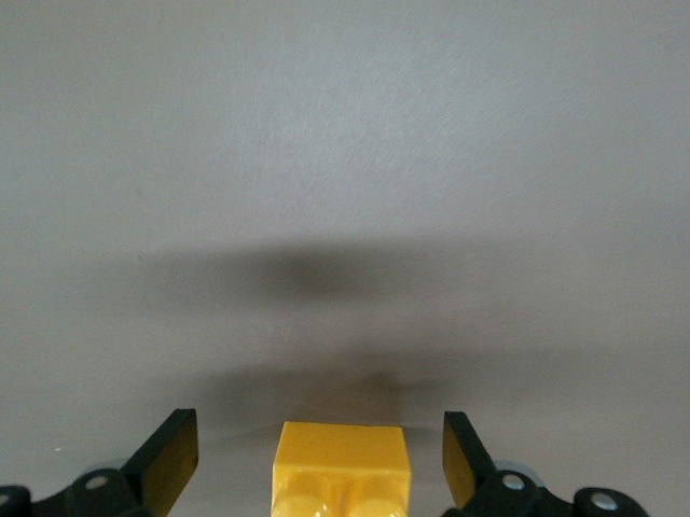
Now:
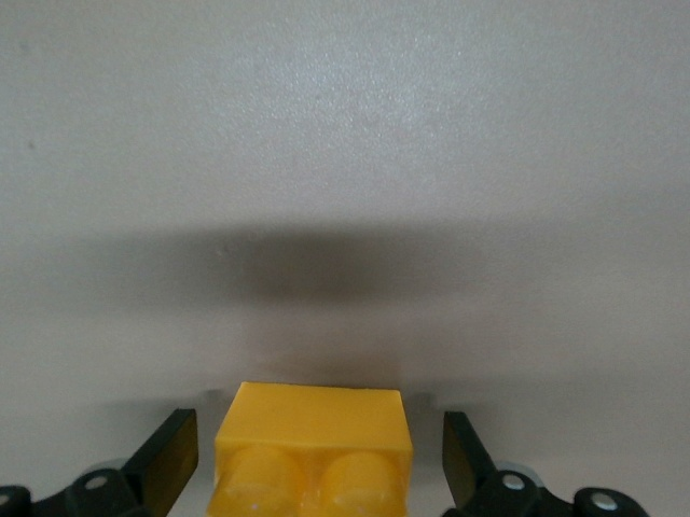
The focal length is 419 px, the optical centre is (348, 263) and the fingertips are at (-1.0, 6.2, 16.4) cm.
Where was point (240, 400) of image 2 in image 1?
[286, 434]
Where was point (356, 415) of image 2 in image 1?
[369, 446]
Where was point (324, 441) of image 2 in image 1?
[347, 466]
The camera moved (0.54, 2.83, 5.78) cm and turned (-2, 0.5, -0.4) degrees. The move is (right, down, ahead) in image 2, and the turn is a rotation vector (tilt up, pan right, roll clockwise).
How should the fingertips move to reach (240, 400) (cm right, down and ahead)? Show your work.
Same point in image 1: (286, 434)
Lens distortion: small
With the camera's turn undone = (286, 434) rotated by (2, -0.5, 0.4) degrees = (282, 417)
Parallax in x = 282 - 240 = 42 px
Pixels from centre = 282 - 348 = -66 px
Depth = (focal length * move right - pixels from centre * move ahead) / parallax = (419 * 0.54 - (-66) * 5.78) / 42 = (226.26 - (-381.48)) / 42 = 607.74 / 42 = 14.5 cm
Right of the camera = (x - centre x) * depth / focal length = (240 - 348) * 14.5 / 419 = -3.7 cm
Down from the camera = (y - centre y) * depth / focal length = (400 - 263) * 14.5 / 419 = 4.7 cm
Offset = (right, down, depth) - fingertips = (-3.7, 4.7, 14.5) - (-1.0, 6.2, 16.4) = (-2.7, -1.5, -1.9) cm
Between the fingers? maybe
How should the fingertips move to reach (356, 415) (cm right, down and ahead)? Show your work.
Same point in image 1: (369, 446)
Lens distortion: small, but the point shifts too little to triangulate reliably
Depth: about 14.5 cm
Right of the camera = (x - centre x) * depth / focal length = (356 - 348) * 14.5 / 419 = 0.3 cm
Down from the camera = (y - centre y) * depth / focal length = (415 - 263) * 14.5 / 419 = 5.3 cm
Offset = (right, down, depth) - fingertips = (0.3, 5.3, 14.5) - (-1.0, 6.2, 16.4) = (1.3, -0.9, -1.9) cm
Between the fingers? maybe
